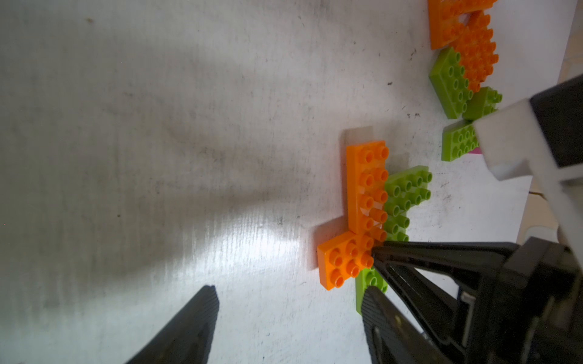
Query: Suppose the picture were reflected as in a mirror. Where would the gripper sit relative to the small green brick at pixel 460,140, right or left?
Result: right
Query: With y measured upward from the image's bottom edge, is the y of the lime-green studded plastic brick at pixel 450,82 greater than the y of the small green brick at pixel 460,140?
Result: yes
